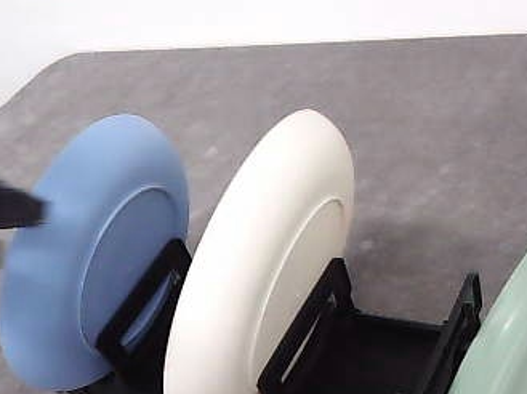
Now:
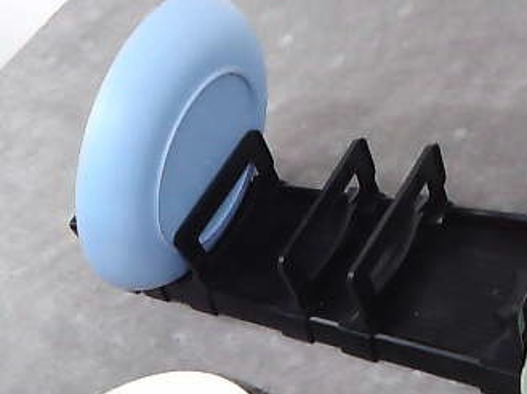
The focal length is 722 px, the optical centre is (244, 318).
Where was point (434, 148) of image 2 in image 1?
[340, 261]
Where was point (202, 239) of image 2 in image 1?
[124, 342]
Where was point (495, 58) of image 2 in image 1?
[398, 177]
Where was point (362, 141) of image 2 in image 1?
hidden
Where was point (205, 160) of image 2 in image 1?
[128, 268]
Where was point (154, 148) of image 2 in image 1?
[76, 258]
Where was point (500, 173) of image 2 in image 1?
[402, 283]
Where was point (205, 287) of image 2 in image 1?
[127, 388]
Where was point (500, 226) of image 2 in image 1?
[402, 332]
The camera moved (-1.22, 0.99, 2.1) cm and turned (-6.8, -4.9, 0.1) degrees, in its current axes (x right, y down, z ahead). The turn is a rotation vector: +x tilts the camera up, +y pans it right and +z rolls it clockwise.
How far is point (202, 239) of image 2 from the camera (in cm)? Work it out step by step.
Match in image 1: (124, 342)
Lens distortion: small
Corrected for the turn = (124, 342) rotated by (6.8, 4.9, -0.1) degrees = (186, 256)
Parallax in y = 256 − 239 = 17 px
Pixels from centre = 256 − 318 = -62 px
Depth = (focal length × move down − pixels from centre × move ahead) / parallax = (722 × 0.99 − (-62) × 2.1) / 17 = (714.78 − (-130.2)) / 17 = 844.98 / 17 = 49.7 cm
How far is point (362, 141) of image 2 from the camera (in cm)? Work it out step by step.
Match in image 1: hidden, so can't triangulate
Estimated depth ≈ 45.7 cm
